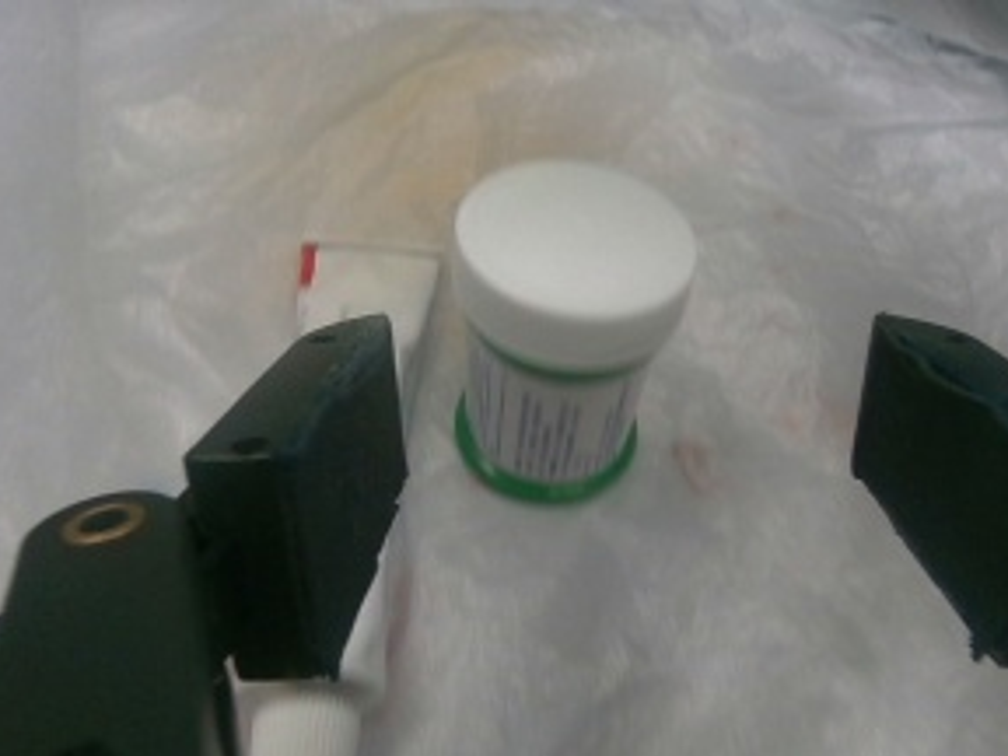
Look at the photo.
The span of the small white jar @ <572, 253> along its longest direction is six centimetres.
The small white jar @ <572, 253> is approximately three centimetres in width.
